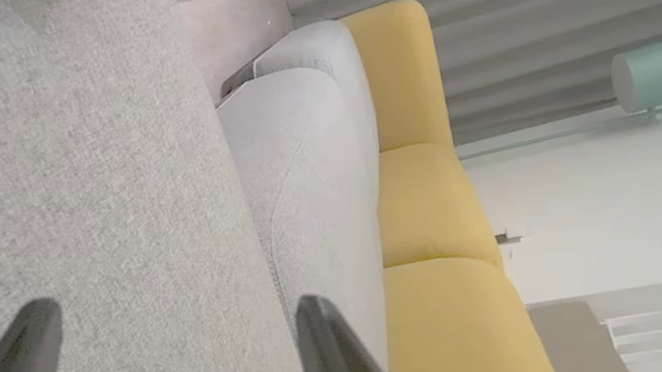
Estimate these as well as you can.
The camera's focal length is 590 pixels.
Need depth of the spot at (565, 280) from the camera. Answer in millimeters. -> 2186
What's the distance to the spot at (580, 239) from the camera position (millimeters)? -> 2450
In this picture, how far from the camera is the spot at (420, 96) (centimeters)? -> 289.6
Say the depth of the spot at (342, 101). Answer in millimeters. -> 1534
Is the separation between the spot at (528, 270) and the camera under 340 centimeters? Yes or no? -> Yes
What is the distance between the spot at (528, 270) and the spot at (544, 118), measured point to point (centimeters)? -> 177.9
